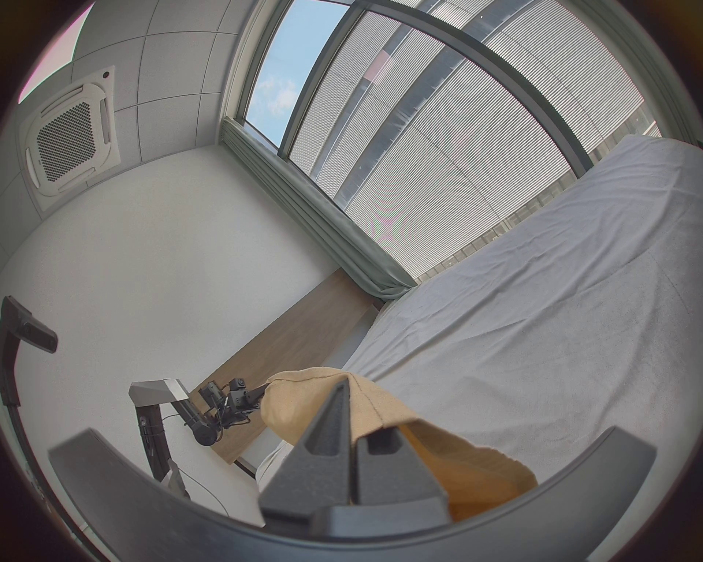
From the camera's point of view, is the surface at 420,170 more than 200 cm away? True or false? Answer: False
Estimate depth: the surface at 214,190. Answer: The surface at 214,190 appears at a camera distance of 135.0 cm.
Looking at this photo, what's the depth of the surface at 459,256? Answer: The image puts the surface at 459,256 at a depth of 111.6 cm.
For my depth test, please say which of the surface at 505,355 and the surface at 431,360 is the farther object. Answer: Between the surface at 505,355 and the surface at 431,360, the one lying at greater depth is the surface at 431,360.
Give the depth of the surface at 445,207 relative to the camera. Answer: The surface at 445,207 lies at roughly 103.6 cm from the camera.
Say the depth of the surface at 422,263. Answer: The distance from the camera to the surface at 422,263 is 129.9 cm.
